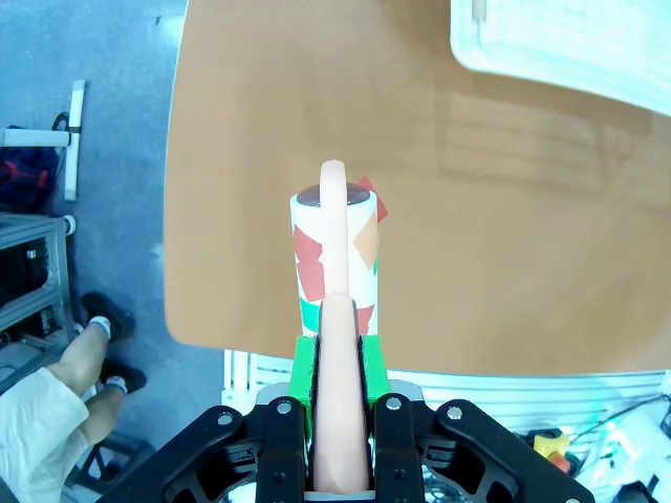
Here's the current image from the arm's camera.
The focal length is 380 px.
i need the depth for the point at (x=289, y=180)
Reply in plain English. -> The camera is 47.4 centimetres from the point at (x=289, y=180).
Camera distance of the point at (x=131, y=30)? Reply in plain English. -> It's roughly 122.0 centimetres from the lens.
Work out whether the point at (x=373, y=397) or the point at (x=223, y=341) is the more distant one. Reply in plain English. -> I think the point at (x=223, y=341).
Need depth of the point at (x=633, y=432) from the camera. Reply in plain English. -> Looks like 59.9 centimetres.
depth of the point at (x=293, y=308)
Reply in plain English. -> About 51.2 centimetres.
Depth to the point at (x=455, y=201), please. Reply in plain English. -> 47.4 centimetres.
